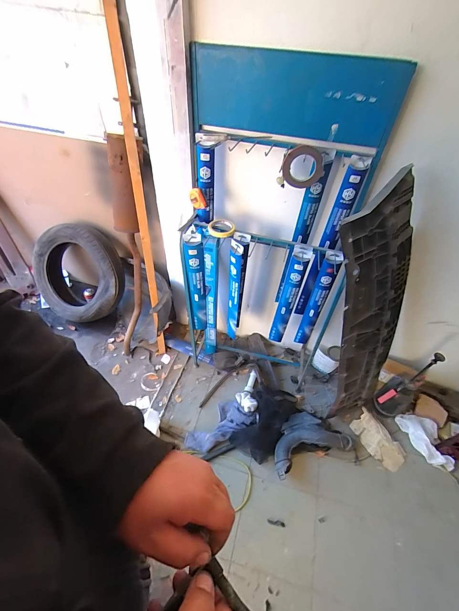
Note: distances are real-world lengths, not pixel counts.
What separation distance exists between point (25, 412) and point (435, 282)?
139.1cm

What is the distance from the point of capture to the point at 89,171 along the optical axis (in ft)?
4.41

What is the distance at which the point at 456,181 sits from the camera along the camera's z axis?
2.844ft

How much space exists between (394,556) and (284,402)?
2.268 ft

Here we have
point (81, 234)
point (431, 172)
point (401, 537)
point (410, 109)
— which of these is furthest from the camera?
point (81, 234)

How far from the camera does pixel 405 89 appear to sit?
730 millimetres

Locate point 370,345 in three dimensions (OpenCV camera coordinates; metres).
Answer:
(0.592, 0.167, 1.173)

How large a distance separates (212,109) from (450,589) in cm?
187.0

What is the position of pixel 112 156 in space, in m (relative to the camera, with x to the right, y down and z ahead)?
(-0.475, -0.606, 1.136)

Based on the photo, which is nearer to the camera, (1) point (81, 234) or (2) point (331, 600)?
(2) point (331, 600)

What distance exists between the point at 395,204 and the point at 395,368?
937 mm

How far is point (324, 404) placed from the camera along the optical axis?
1.48 m

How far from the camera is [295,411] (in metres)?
1.42

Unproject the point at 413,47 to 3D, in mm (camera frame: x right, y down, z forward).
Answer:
(448, -629, 682)

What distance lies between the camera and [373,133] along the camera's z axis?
0.83 meters

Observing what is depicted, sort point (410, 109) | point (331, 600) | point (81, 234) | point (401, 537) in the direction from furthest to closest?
point (81, 234), point (401, 537), point (331, 600), point (410, 109)

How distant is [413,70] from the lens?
707 millimetres

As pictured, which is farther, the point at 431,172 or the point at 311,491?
the point at 311,491

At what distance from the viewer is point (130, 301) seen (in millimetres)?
1767

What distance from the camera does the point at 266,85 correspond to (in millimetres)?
805

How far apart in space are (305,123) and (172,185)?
523 millimetres

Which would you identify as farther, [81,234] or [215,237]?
[81,234]

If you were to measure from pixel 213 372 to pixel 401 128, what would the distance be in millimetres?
1308
